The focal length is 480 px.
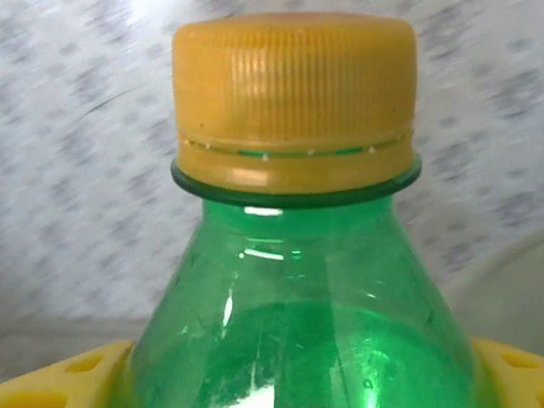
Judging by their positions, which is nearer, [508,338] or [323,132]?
[323,132]

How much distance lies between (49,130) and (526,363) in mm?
564

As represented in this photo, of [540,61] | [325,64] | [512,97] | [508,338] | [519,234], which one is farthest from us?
[519,234]

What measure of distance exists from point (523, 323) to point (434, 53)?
0.23m

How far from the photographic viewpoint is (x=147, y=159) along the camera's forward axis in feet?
1.79

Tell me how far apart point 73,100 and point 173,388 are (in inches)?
19.79

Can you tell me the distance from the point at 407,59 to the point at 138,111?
18.35 inches

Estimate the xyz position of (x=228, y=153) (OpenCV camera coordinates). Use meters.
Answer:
(-0.006, -0.008, 0.071)

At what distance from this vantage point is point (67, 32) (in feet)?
1.52

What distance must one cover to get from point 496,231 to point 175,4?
388 mm

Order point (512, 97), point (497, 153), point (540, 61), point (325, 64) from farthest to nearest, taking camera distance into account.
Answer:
point (497, 153)
point (512, 97)
point (540, 61)
point (325, 64)

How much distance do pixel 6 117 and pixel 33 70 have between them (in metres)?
0.08

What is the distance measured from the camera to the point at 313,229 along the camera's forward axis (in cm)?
7.4

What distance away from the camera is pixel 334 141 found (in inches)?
2.74

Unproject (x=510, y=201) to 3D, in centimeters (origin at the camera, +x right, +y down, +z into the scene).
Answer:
(23.8, -0.2, 47.0)

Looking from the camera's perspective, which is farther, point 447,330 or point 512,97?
point 512,97

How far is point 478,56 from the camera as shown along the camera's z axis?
1.270 ft

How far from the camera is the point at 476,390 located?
7.5 cm

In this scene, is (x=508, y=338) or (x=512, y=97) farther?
(x=512, y=97)

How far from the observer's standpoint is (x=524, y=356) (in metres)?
0.08

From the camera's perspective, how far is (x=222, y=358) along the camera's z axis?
7.1 cm

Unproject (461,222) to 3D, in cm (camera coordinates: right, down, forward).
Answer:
(20.1, 1.9, 50.0)

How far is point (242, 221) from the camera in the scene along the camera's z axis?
0.247 ft
